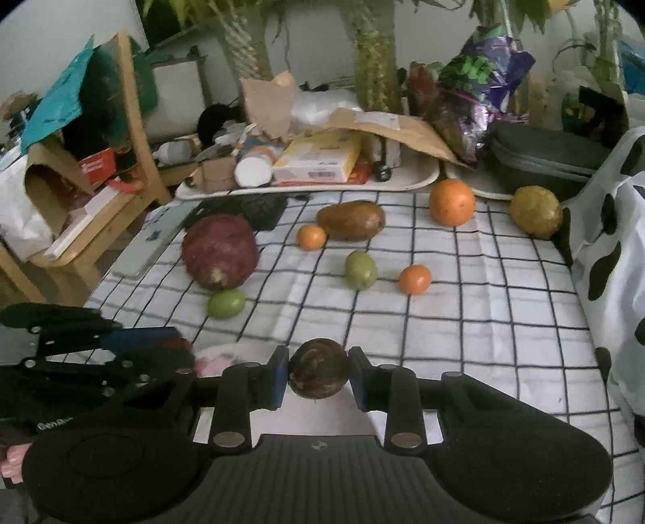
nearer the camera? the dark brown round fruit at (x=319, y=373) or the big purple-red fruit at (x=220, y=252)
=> The dark brown round fruit
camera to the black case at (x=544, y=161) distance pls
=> ~24.8 centimetres
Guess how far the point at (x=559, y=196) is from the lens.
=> ~25.7 centimetres
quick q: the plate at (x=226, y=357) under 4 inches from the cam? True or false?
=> False
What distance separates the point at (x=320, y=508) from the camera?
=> ~3.9 centimetres
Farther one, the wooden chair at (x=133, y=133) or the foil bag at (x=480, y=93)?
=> The wooden chair
